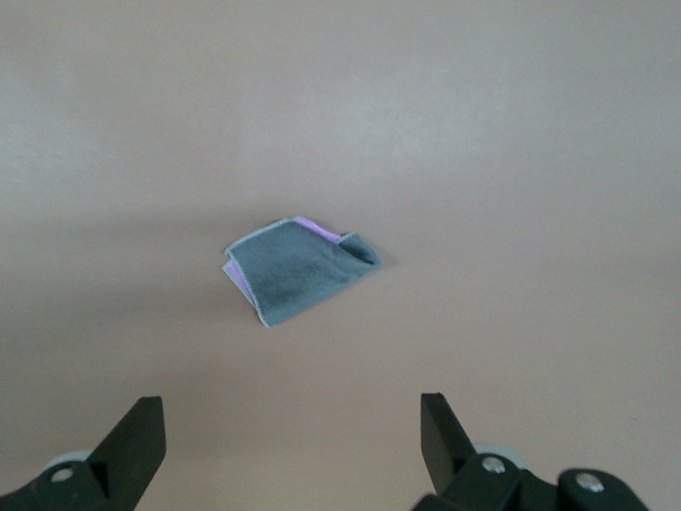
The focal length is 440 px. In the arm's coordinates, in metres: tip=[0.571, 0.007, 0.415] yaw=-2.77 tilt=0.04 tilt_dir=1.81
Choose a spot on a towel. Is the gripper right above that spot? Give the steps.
Towel: pixel (289, 265)
Where the gripper would land: (313, 240)
Offset right in the picture ≈ -0.032 m
Offset up in the picture ≈ -0.035 m
Picture right, in the arm's axes = (cos(yaw), sin(yaw)) = (cos(-2.77), sin(-2.77)) = (-0.932, -0.363)
Picture up, in the arm's axes = (-sin(yaw), cos(yaw)) = (0.363, -0.932)
Move = offset right × picture right + offset up × picture up = -0.032 × (-0.932, -0.363) + (-0.035) × (0.363, -0.932) = (0.017, 0.044) m
Target = tip + move = (0.571, 0.007) + (0.017, 0.044) = (0.588, 0.051) m
Distance to move = √(0.017² + 0.044²) = 0.047 m
Lined up (within 0.02 m)? 0.047 ≥ 0.02, so no
